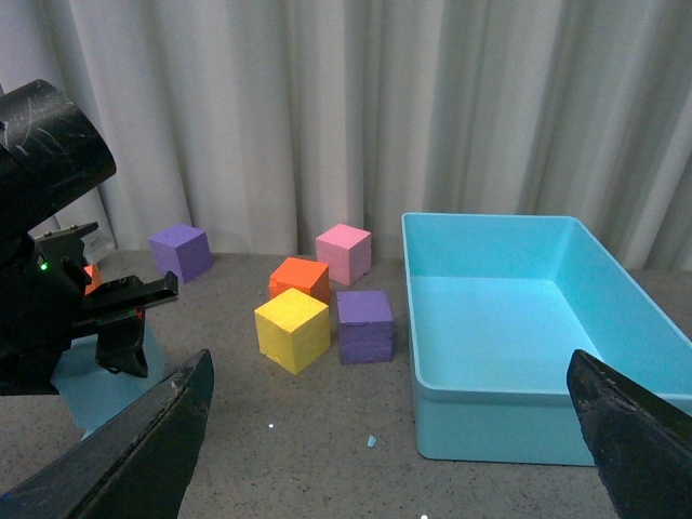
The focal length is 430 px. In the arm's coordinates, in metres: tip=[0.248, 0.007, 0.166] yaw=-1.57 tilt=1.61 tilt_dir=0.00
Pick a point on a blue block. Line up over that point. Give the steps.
Blue block: at (103, 384)
Going straight down, the gripper lands: below the picture
Error right in the picture ~ -0.184 m
Error up in the picture ~ 0.148 m
Picture right, in the arm's axes = (cos(yaw), sin(yaw)) = (cos(-1.57), sin(-1.57)) = (0.001, -1.000)
Picture up, in the arm's axes = (-sin(yaw), cos(yaw)) = (1.000, 0.001)
Move = error right * picture right + error up * picture up = -0.184 * (0.001, -1.000) + 0.148 * (1.000, 0.001) = (0.148, 0.184) m
Goal = tip + move = (0.248, 0.007) + (0.148, 0.184) = (0.396, 0.191) m
Distance to move = sqrt(0.148**2 + 0.184**2) = 0.236 m
Lined up before moving (within 0.02 m)? 0.236 >= 0.02, so no
